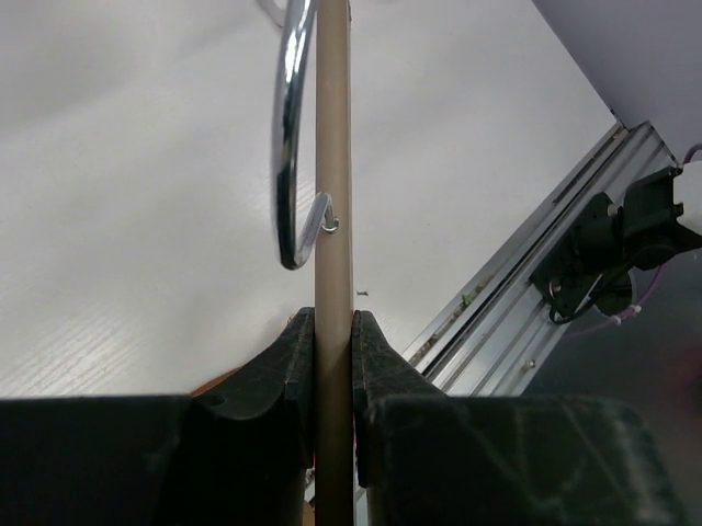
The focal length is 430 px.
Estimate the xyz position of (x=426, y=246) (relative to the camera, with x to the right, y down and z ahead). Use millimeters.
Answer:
(78, -25, 466)

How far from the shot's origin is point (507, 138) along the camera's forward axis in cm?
55.6

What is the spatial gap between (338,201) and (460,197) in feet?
1.323

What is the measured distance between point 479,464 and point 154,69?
17.76 inches

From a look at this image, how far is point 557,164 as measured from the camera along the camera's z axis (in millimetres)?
585

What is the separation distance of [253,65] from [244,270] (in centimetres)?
21.3

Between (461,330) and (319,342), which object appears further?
(461,330)

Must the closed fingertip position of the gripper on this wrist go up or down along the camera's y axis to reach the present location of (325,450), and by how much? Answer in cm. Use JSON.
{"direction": "down", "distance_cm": 3.0}

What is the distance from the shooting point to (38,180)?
33.2 centimetres

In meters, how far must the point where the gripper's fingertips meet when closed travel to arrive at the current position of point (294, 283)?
0.251

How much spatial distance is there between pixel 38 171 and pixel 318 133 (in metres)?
0.314

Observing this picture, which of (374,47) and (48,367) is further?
(374,47)

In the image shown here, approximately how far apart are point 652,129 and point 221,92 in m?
0.670

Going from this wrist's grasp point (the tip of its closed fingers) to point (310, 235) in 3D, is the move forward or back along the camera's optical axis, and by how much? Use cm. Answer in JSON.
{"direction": "back", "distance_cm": 3.4}

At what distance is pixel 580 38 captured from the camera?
2.196ft

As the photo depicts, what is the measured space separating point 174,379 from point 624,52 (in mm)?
757

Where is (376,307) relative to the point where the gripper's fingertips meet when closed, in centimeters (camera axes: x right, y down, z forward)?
(2.8, 2.2, 27.5)

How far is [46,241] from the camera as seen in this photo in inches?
12.76

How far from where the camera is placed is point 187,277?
0.359m

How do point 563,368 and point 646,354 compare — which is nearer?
point 563,368

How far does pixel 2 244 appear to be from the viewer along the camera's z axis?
0.313 m

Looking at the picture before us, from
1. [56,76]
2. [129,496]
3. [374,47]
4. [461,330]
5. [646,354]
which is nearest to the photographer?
[129,496]

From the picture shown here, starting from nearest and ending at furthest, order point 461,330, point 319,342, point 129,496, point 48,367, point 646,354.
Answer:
point 129,496 < point 319,342 < point 48,367 < point 461,330 < point 646,354

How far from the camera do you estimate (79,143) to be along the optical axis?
0.349 metres

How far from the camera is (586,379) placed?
0.513 m

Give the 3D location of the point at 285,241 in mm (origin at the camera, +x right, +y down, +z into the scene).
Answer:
(-17, -7, 105)

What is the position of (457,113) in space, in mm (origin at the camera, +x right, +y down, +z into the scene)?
(129, -193, 530)
